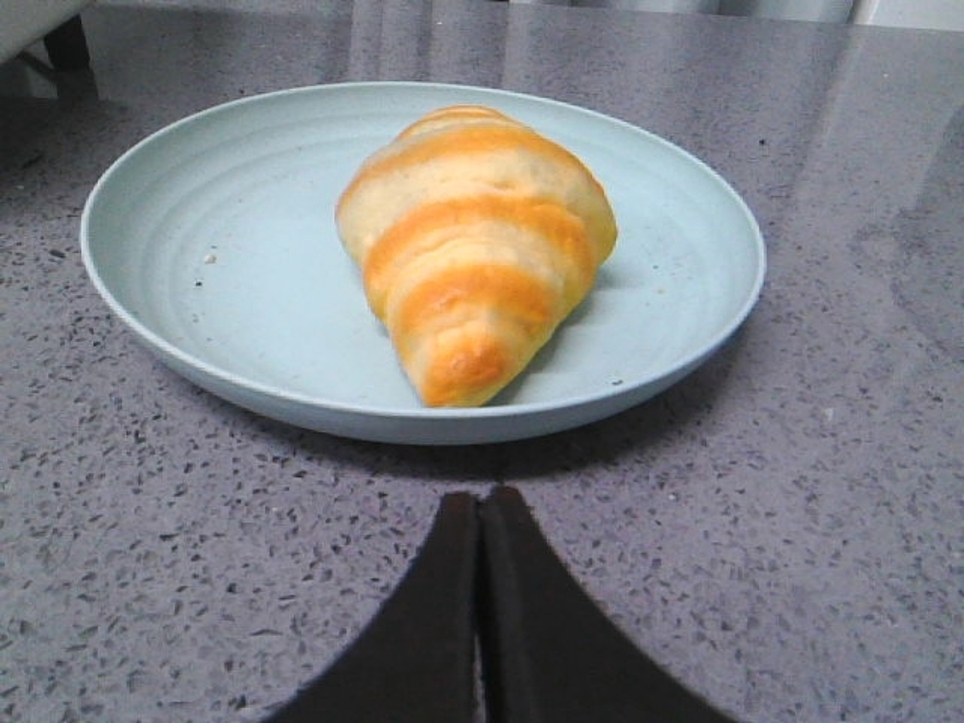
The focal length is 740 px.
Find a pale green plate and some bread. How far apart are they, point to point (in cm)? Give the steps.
Pale green plate: at (228, 323), depth ≈ 21.4 cm
Bread: at (475, 249), depth ≈ 19.2 cm
Difference across the image ≈ 7.4 cm
Depth difference = 21.4 - 19.2 = 2.2 cm
Total distance = sqrt(difference across the image^2 + depth difference^2) = sqrt(7.4^2 + 2.2^2) = 7.7 cm
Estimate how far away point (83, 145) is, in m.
0.304
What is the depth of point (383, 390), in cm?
19.8
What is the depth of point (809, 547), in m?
0.170
